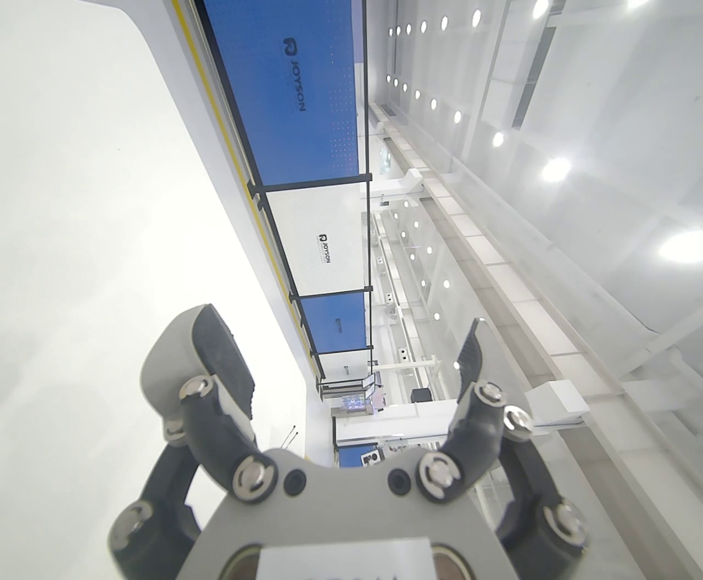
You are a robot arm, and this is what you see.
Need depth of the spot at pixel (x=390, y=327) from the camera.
5.96 metres

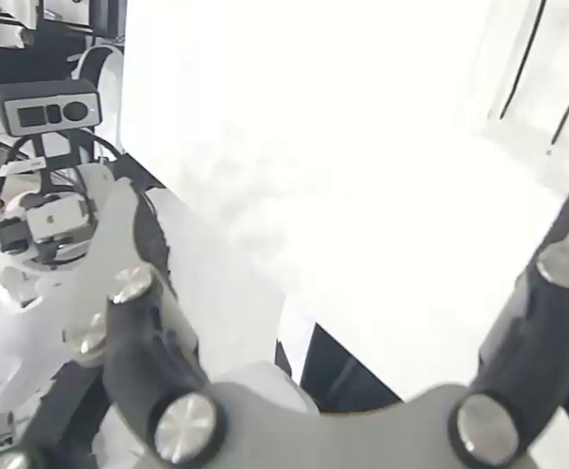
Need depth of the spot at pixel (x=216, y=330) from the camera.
2.28 metres

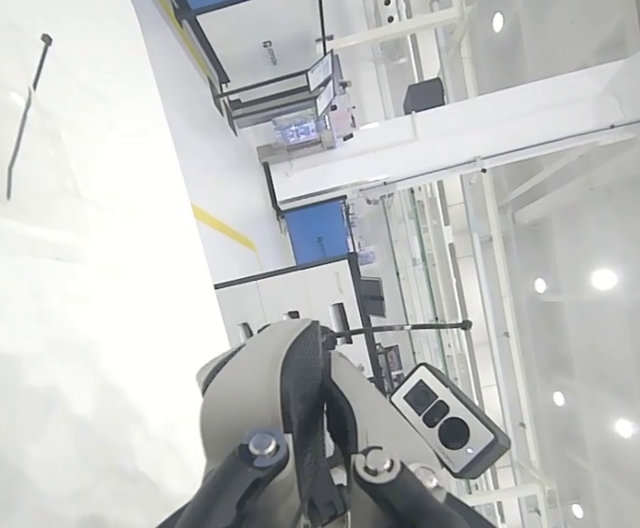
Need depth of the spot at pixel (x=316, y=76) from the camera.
3.70 metres

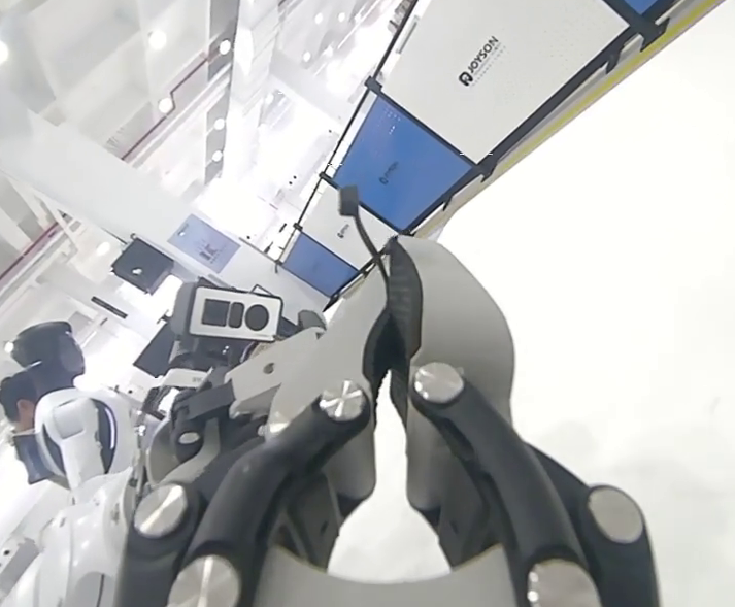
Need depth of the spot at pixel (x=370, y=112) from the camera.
3.33 metres

